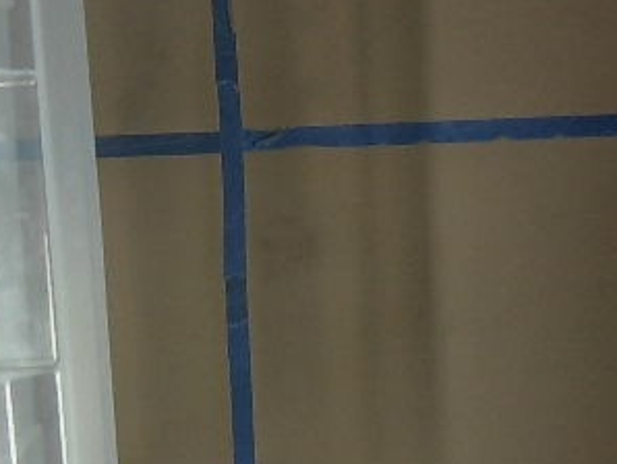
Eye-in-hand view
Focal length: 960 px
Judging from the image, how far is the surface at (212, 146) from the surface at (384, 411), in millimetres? 147
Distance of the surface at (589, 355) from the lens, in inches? 17.7
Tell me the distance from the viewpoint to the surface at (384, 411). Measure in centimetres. 44.9
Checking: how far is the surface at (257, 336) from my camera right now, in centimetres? 44.6
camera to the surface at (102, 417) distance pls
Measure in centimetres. 27.4
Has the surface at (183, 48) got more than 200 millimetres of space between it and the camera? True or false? True
